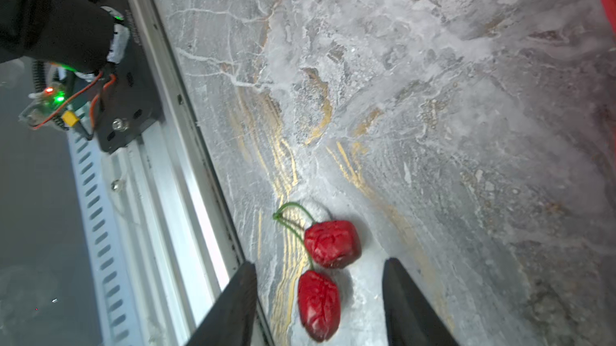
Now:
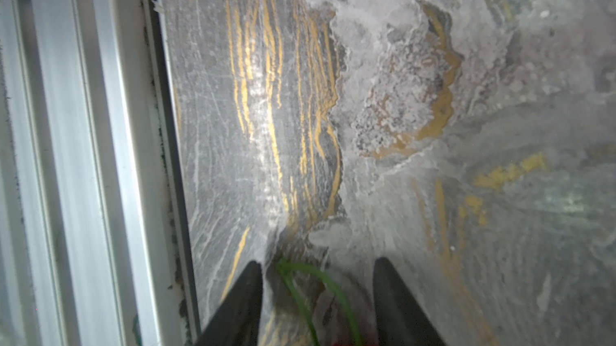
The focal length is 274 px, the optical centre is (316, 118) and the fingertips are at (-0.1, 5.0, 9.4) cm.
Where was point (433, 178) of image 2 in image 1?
[335, 141]
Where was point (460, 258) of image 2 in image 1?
[361, 174]
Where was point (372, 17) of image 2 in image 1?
[285, 84]
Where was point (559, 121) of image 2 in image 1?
[377, 90]
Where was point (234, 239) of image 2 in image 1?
[256, 217]
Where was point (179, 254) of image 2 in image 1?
[233, 242]
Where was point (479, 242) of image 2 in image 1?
[366, 162]
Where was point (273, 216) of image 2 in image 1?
[270, 196]
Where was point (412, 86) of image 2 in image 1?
[311, 105]
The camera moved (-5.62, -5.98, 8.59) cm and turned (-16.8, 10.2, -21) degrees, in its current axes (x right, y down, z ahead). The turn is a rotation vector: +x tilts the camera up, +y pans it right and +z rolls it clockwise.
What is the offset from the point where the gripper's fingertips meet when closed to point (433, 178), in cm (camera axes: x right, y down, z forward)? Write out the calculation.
Same point in image 1: (335, 141)
Lens distortion: small
Corrected for the turn = (335, 141) rotated by (16.8, -10.2, 21) degrees = (292, 58)
Parallax in x = 292 - 433 = -141 px
Pixels from centre = 292 - 316 = -24 px
Depth = (focal length × move right - pixels from centre × move ahead) / parallax = (274 × (-5.62) - (-24) × 8.59) / (-141) = (-1539.88 - (-206.16)) / (-141) = -1333.72 / (-141) = 9.5 cm
Right of the camera ≈ 4.0 cm
Down from the camera ≈ 1.9 cm
From the fingertips = (right, down, depth) - fingertips = (4.0, 1.9, 9.5) - (-0.1, 5.0, 9.4) = (4.1, -3.1, 0.1) cm
Between the fingers? no
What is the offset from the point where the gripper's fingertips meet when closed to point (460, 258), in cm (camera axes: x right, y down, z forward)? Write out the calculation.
Same point in image 1: (361, 174)
Lens distortion: small
Corrected for the turn = (361, 174) rotated by (16.8, -10.2, 21) degrees = (304, 97)
Parallax in y = 97 - 258 = -161 px
Pixels from centre = 97 - 118 = -21 px
Depth = (focal length × move down - pixels from centre × move ahead) / parallax = (274 × (-5.98) - (-21) × 8.59) / (-161) = (-1638.52 - (-180.39)) / (-161) = -1458.13 / (-161) = 9.1 cm
Right of the camera ≈ 4.8 cm
Down from the camera ≈ 4.4 cm
From the fingertips = (right, down, depth) - fingertips = (4.8, 4.4, 9.1) - (-0.1, 5.0, 9.4) = (4.9, -0.6, -0.3) cm
Between the fingers? maybe
